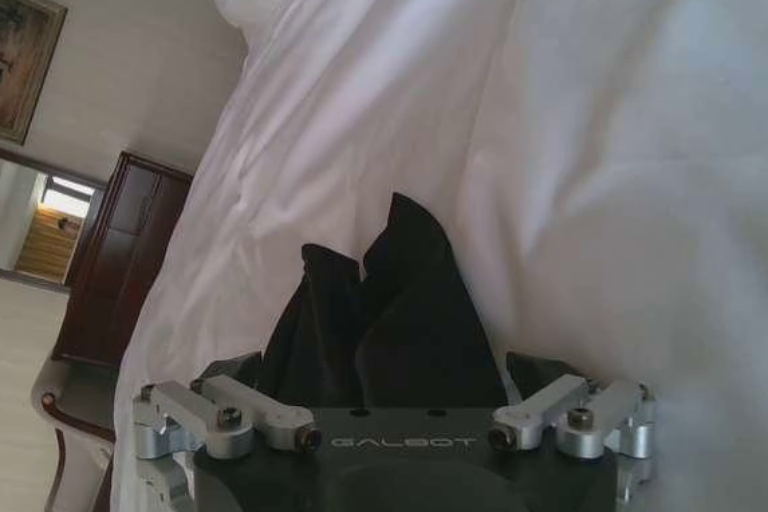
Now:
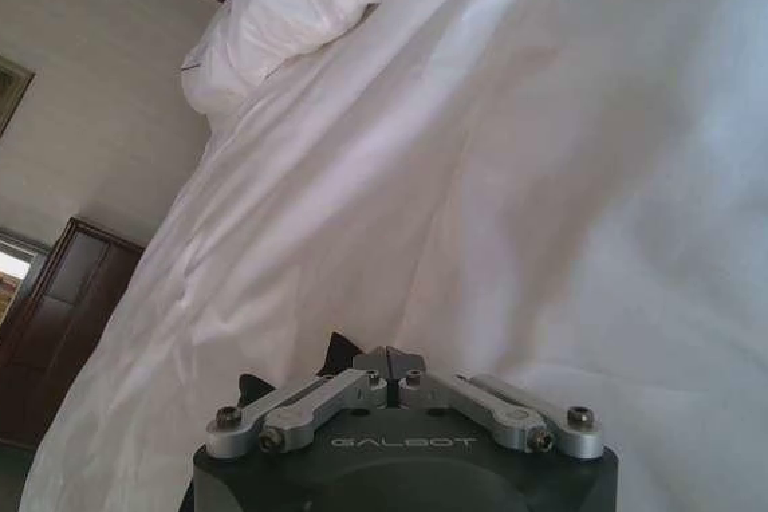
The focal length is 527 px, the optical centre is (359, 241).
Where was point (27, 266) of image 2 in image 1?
[87, 204]
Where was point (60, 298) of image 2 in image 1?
[122, 229]
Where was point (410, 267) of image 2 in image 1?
[470, 115]
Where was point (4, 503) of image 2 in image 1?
[100, 413]
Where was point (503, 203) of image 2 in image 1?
[569, 19]
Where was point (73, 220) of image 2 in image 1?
[124, 154]
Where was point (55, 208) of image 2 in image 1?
[106, 144]
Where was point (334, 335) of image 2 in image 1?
[395, 196]
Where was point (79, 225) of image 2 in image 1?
[131, 158]
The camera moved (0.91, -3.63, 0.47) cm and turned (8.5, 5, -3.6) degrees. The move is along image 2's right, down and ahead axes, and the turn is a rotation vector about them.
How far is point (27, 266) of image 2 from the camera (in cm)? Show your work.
Match in image 1: (87, 204)
Lens distortion: small
Without the rotation = (87, 204) rotated by (-8.5, -5, 3.6) degrees = (27, 263)
Disparity in y = 263 - 266 = -3 px, too small to triangulate
Depth by eye ≈ 290.9 cm
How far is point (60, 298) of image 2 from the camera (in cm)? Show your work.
Match in image 1: (122, 229)
Lens distortion: small
Without the rotation = (122, 229) rotated by (-8.5, -5, 3.6) degrees = (61, 292)
Disparity in y = 292 - 298 = -6 px, too small to triangulate
Depth by eye ≈ 261.0 cm
